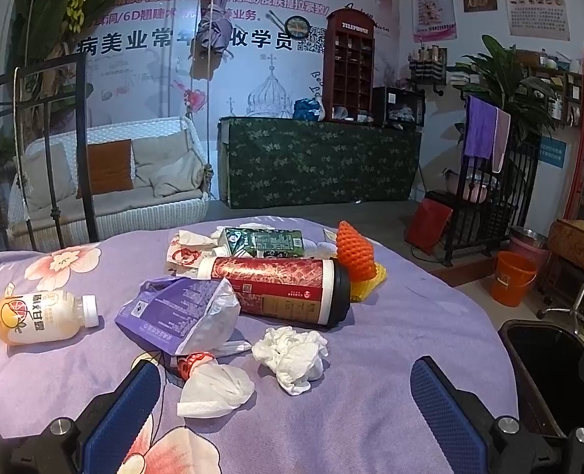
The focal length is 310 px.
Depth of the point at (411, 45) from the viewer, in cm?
274.4 cm.
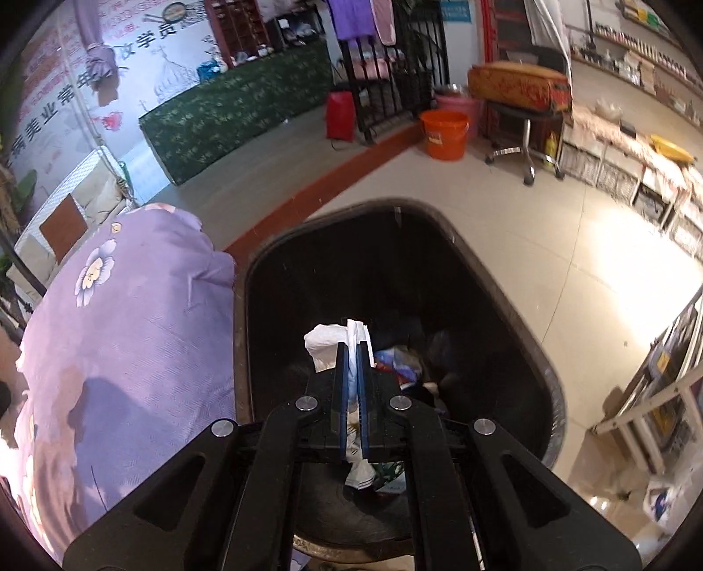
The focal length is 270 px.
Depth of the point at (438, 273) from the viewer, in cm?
25.4 cm.
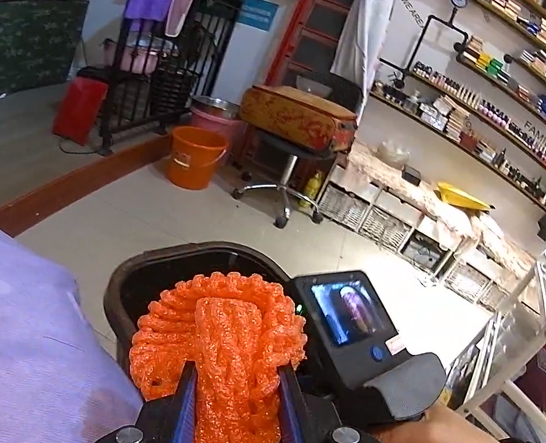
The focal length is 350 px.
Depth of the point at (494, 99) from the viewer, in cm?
171.2 cm.
